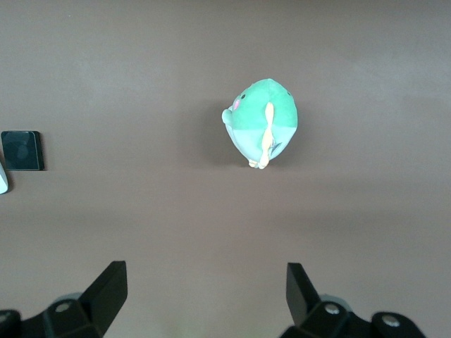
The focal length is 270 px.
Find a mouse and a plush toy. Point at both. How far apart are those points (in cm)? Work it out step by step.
Mouse: at (3, 181), depth: about 58.8 cm
Plush toy: at (261, 120), depth: about 39.4 cm
Difference in the image plane: about 54.4 cm
Depth difference = 58.8 - 39.4 = 19.4 cm
Distance = sqrt(difference in the image plane^2 + depth difference^2) = sqrt(54.4^2 + 19.4^2) = 57.8 cm
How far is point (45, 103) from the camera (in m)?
0.566
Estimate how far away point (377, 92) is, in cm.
55.5
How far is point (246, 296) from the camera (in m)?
0.648
